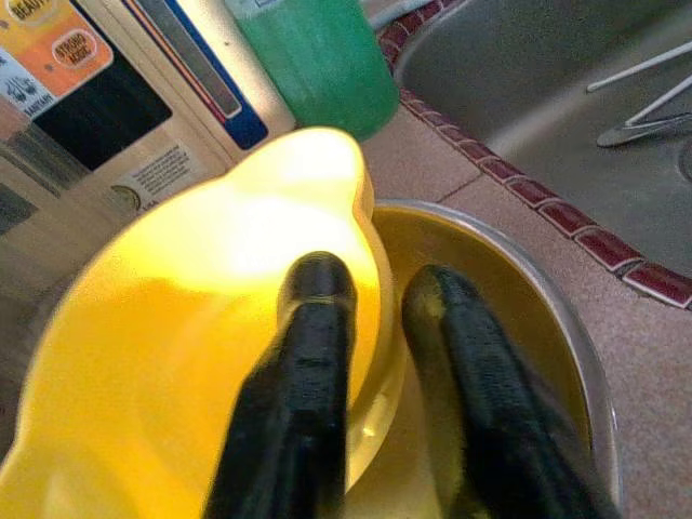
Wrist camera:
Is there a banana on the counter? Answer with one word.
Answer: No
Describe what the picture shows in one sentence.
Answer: A gripper with dark fingers is holding the rim of a yellow bowl over a metal-rimmed bowl on a kitchen counter beside a sink.
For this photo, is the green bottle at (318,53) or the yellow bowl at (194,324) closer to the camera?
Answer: yellow bowl
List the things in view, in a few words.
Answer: Yellow bowl, metal-rimmed bowl, gripper fingers, green container, labelled container, sink, utensils
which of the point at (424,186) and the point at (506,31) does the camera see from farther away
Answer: point at (506,31)
